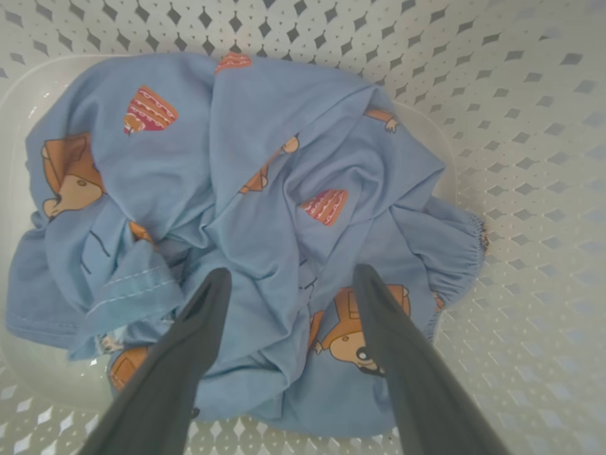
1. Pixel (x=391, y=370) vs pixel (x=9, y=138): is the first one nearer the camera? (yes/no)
yes
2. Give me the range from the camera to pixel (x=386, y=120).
It's roughly 168 mm from the lens.
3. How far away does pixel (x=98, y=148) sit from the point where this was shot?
Somewhere near 151 mm.
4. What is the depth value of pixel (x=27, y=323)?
About 162 mm from the camera.
